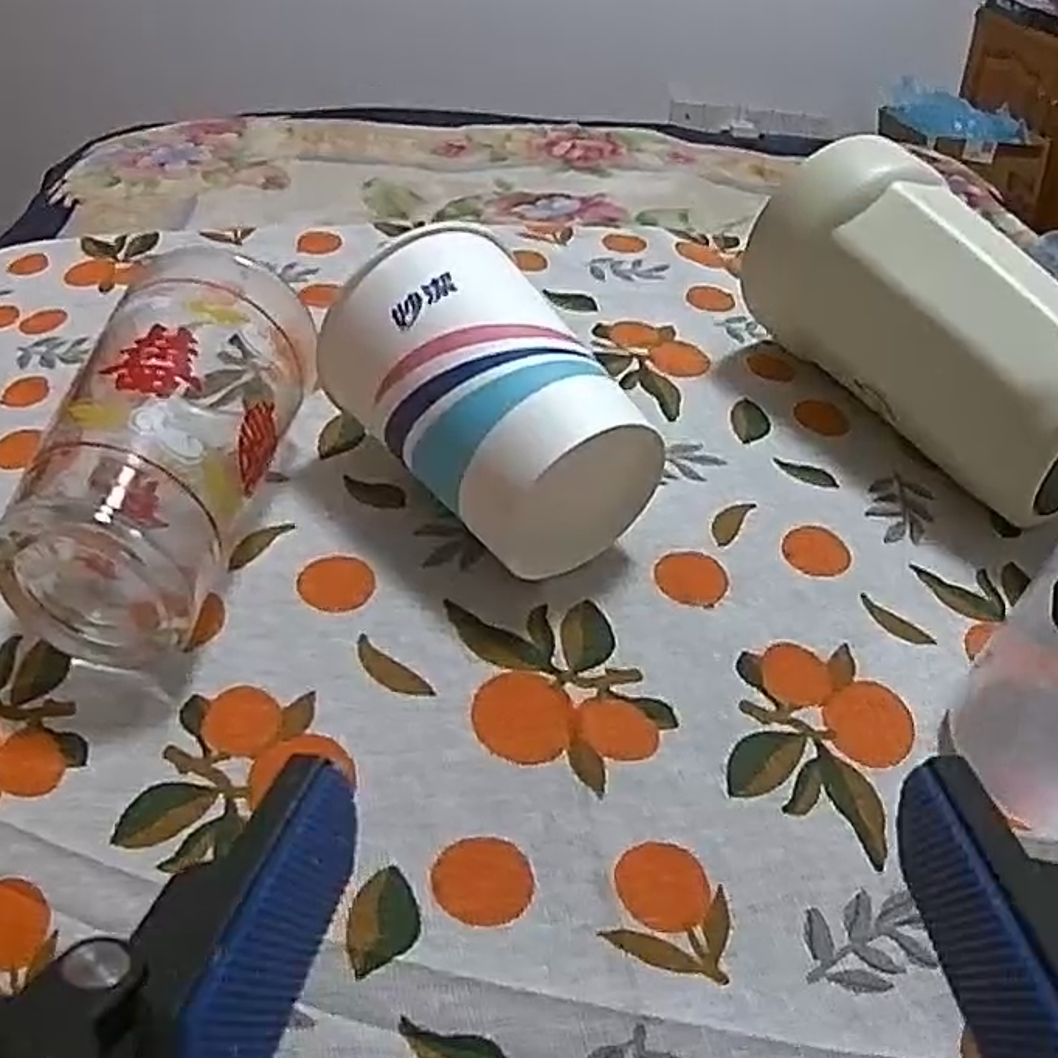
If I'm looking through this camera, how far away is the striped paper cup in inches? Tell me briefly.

Depth: 9.2 inches.

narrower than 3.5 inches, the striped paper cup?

Yes

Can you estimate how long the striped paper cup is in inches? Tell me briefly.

My estimate is 4.0 inches.

